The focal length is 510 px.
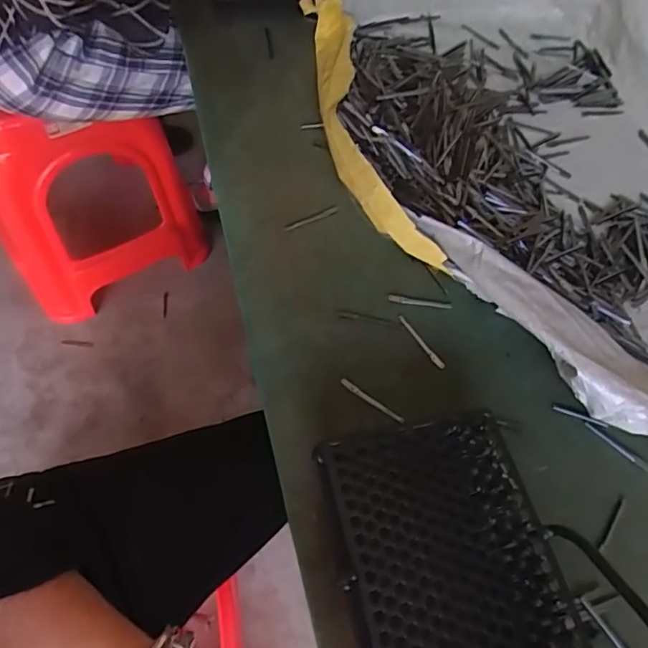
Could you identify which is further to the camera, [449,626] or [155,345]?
[155,345]

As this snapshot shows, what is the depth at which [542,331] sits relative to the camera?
0.462 m

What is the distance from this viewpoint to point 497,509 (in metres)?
0.364

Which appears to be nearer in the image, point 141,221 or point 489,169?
point 489,169

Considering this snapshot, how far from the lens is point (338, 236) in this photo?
579 mm

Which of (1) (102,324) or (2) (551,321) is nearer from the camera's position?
(2) (551,321)

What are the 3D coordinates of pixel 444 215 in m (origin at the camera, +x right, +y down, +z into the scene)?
(0.131, -0.118, 0.559)

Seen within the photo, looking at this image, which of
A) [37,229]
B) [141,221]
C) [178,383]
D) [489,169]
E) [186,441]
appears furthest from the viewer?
[141,221]

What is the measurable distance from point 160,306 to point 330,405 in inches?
32.82

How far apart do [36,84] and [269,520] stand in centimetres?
68.9

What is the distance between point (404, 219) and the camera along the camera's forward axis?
0.552m

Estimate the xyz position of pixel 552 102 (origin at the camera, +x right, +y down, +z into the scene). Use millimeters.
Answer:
(313, -303, 705)

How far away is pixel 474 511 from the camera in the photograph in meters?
0.367

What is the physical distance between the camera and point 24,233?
99.6 cm

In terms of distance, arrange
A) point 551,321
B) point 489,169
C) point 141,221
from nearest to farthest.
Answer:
point 551,321, point 489,169, point 141,221

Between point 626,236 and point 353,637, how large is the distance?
0.510 metres

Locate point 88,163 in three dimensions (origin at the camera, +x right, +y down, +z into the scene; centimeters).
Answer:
(-61.6, -41.9, 134.6)

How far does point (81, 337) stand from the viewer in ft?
3.732

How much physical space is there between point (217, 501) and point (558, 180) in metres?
0.549

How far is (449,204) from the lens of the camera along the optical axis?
0.569 m

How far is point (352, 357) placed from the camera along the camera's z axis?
1.658ft

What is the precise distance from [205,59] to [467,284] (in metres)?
0.483

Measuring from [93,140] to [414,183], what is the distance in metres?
0.608
